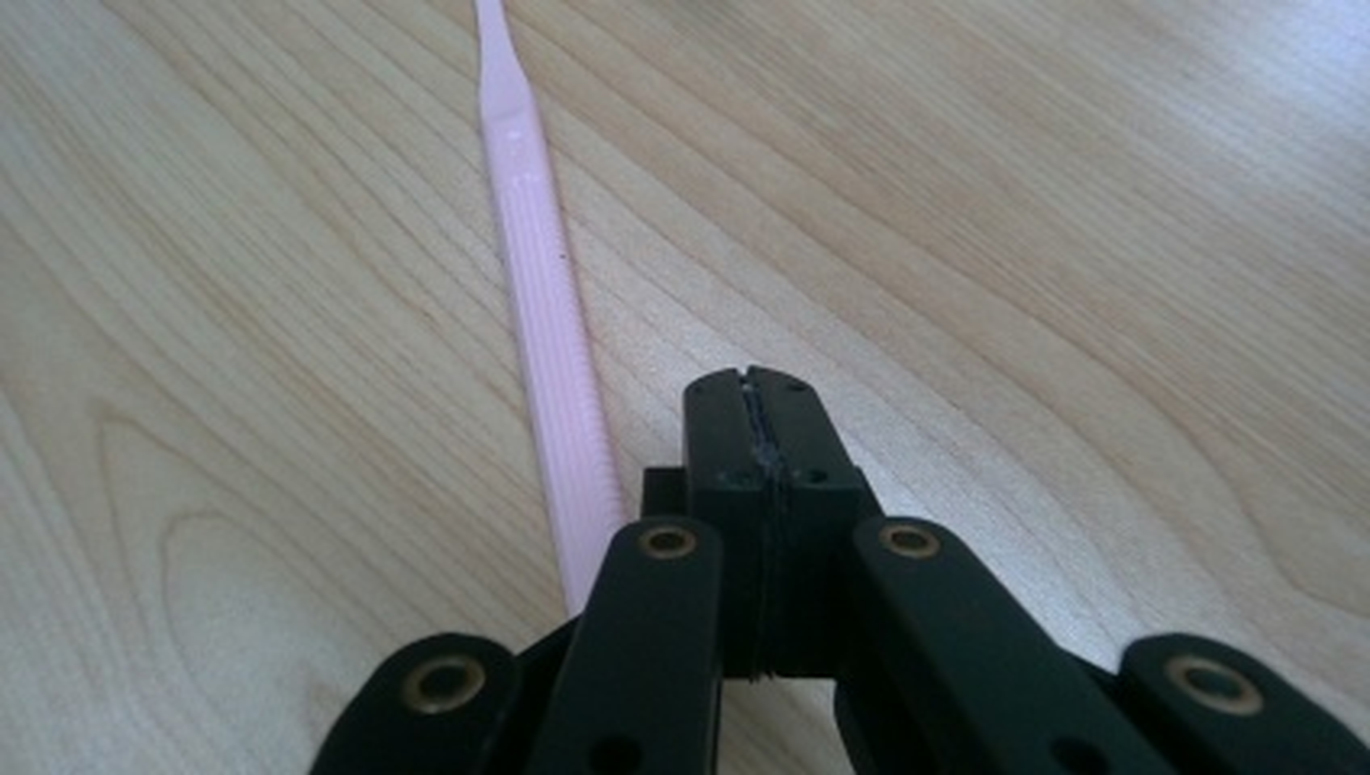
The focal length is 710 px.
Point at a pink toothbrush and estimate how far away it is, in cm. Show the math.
Pixel: (541, 305)
Endpoints: (514, 309), (577, 296)
Apparent span = √((577 - 514)² + (309 - 296)²) = 64 px
Actual span ≈ 1.3 cm
Depth = focal length · actual span / apparent span = 710 · 1.3 / 64 = 14.4 cm
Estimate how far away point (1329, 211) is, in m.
0.136
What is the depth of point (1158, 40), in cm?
15.3
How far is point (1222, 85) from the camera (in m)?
0.148
